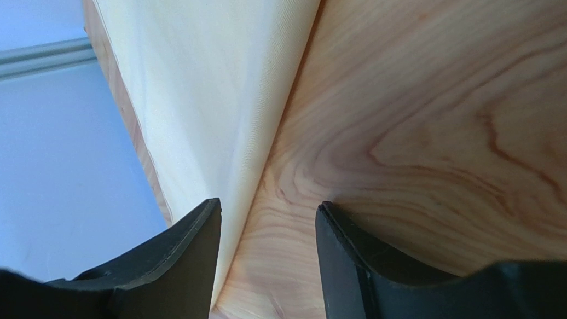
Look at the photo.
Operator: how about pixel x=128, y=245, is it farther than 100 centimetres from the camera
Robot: No
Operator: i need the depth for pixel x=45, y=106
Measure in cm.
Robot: About 56.3 centimetres
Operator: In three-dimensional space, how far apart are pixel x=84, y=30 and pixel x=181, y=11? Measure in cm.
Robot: About 47.1 centimetres
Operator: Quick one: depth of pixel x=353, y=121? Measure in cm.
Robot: About 11.6 centimetres
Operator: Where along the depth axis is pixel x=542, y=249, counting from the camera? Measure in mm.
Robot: About 81 millimetres
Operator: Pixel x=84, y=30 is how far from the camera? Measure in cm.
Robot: About 56.5 centimetres
